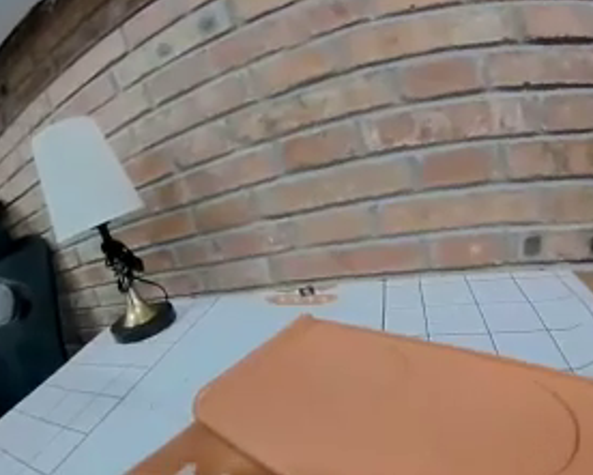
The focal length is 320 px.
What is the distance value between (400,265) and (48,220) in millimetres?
806

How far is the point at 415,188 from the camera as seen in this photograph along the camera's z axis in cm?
49.3

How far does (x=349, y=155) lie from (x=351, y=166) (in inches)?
0.62

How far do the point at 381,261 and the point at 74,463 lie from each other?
51.1 cm

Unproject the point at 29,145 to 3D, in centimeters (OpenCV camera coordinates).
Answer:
(-61.2, -27.1, 63.6)

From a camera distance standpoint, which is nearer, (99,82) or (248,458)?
(248,458)

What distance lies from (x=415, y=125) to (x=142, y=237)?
525mm

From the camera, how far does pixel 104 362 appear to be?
1.444 ft

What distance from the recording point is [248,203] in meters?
0.560

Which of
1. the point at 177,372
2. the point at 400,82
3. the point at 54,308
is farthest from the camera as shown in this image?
the point at 54,308

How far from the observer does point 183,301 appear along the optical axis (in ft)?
2.073

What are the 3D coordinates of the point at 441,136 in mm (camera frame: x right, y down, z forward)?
(200, -143, 468)

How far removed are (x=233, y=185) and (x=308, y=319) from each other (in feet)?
1.102

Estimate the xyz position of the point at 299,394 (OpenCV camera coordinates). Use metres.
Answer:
(0.006, 0.101, 0.198)

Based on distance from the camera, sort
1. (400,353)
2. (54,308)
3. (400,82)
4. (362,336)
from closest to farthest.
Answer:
(400,353) → (362,336) → (400,82) → (54,308)

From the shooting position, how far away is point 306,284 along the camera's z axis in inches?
22.59

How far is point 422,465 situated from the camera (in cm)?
13.4

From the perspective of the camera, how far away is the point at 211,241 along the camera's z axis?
59.8 cm

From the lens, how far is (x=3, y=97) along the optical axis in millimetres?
612

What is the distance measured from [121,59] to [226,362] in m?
0.562

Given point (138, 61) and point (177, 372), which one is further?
point (138, 61)

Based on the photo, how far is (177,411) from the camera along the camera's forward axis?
0.299 meters

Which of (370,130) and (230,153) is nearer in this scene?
(370,130)
